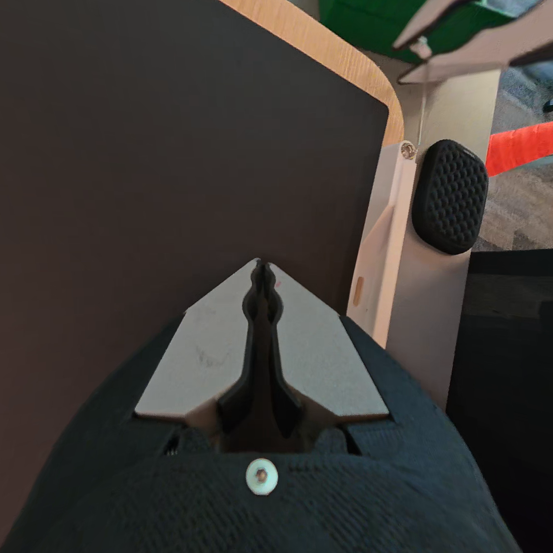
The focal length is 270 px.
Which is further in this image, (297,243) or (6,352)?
(297,243)

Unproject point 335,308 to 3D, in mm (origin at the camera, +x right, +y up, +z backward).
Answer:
(37, -21, -169)

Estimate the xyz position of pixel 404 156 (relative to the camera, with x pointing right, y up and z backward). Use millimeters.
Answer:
(83, 78, -183)

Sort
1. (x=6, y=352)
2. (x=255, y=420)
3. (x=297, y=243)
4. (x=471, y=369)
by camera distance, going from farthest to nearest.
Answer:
(x=471, y=369) → (x=297, y=243) → (x=255, y=420) → (x=6, y=352)

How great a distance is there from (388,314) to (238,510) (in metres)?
0.14

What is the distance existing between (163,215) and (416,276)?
0.40 meters

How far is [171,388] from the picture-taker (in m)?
0.07

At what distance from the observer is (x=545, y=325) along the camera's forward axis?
37.4 cm

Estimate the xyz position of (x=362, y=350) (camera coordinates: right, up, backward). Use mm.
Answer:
(26, -23, -82)

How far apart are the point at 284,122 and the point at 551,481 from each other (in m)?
0.48

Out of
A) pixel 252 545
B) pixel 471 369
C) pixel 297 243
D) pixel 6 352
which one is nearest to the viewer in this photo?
pixel 252 545

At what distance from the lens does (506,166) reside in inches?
53.24

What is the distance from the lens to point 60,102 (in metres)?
0.12

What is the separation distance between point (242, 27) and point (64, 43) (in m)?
0.10

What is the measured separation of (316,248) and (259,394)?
0.304 ft

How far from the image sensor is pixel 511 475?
33.8 cm

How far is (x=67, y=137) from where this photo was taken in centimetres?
12.2

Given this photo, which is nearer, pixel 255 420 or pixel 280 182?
pixel 255 420

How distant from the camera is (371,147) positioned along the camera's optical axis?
0.20 metres

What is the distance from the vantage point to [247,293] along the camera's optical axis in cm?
10.5

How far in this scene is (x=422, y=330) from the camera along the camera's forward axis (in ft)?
1.37

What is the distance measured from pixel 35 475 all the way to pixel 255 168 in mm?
176

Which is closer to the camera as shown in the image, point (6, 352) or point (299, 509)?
point (299, 509)
